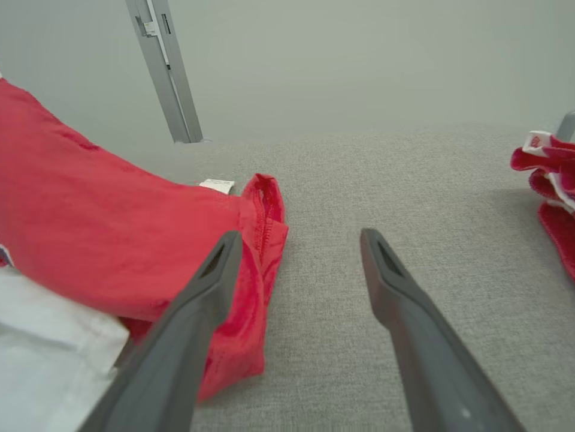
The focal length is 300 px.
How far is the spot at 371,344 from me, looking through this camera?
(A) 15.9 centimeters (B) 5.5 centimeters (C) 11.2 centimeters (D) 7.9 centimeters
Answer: A
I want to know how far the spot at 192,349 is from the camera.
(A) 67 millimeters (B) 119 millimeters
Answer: A
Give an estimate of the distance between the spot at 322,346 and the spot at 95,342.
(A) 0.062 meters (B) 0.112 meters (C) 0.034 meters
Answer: B
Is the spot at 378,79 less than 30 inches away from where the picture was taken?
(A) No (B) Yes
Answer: B
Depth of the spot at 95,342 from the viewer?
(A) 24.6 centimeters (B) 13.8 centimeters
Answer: B
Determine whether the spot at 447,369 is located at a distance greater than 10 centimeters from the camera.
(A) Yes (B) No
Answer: B
